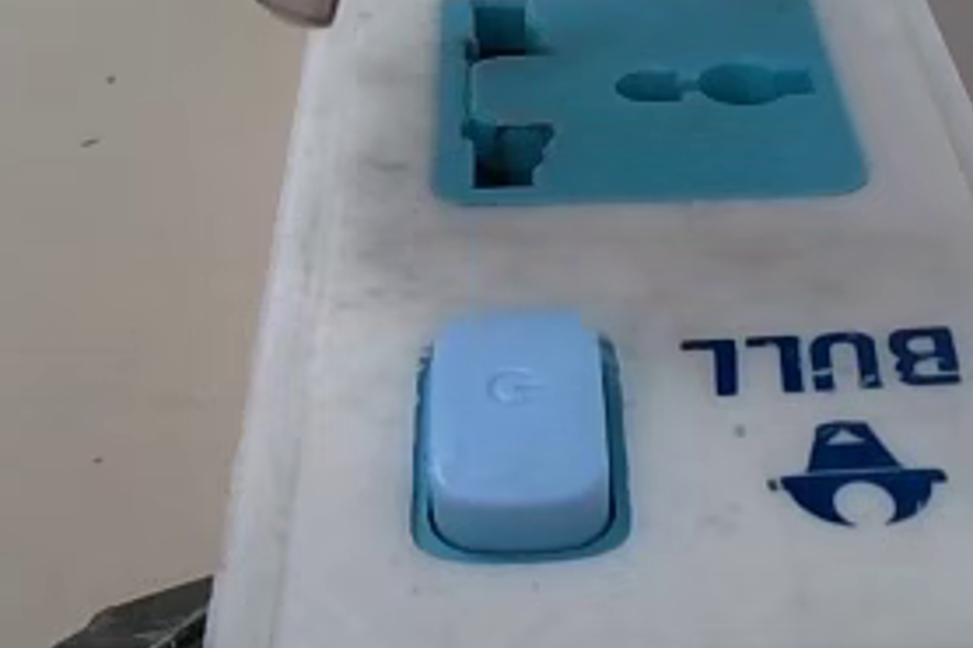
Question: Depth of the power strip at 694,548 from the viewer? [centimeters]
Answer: 7.8 cm

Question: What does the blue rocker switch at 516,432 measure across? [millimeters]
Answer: 11 mm

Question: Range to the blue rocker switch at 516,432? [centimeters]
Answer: 8.0 cm

